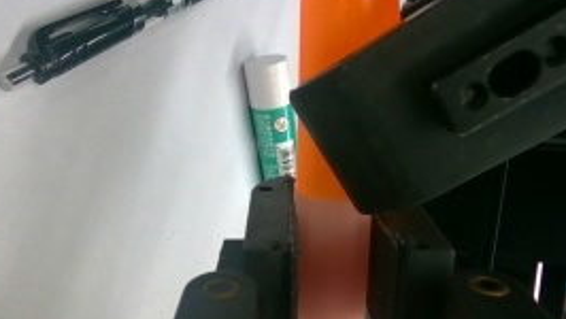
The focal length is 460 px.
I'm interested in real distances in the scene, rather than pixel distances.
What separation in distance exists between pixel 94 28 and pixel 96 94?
0.026 meters

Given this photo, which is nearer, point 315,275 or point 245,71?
point 315,275

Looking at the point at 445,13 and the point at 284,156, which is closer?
the point at 445,13

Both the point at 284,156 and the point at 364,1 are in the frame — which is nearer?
the point at 364,1

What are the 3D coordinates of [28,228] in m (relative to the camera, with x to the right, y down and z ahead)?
(-0.090, 0.025, 0.162)

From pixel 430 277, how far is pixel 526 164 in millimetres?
1916

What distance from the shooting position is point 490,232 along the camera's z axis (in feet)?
3.478

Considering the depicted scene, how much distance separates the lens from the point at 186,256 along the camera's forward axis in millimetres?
240

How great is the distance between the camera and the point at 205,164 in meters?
0.248

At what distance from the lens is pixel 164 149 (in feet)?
0.721

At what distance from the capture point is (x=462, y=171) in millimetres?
82

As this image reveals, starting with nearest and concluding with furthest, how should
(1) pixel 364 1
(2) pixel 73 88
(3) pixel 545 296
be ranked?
(1) pixel 364 1
(2) pixel 73 88
(3) pixel 545 296

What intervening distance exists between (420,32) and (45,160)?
141 millimetres

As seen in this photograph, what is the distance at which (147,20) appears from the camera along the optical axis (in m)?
0.196

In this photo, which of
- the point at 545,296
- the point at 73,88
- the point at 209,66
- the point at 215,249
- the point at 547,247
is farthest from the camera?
the point at 547,247

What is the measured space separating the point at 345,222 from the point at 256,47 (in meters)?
0.214

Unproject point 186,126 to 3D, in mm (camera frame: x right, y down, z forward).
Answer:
(-48, -16, 231)

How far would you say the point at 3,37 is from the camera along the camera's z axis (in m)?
0.150

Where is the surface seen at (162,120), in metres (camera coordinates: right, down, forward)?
(-0.056, -0.018, 0.217)

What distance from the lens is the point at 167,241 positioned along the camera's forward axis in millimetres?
226

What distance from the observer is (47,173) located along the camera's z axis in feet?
0.549

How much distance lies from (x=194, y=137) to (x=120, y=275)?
77 mm

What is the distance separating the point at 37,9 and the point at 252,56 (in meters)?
0.136
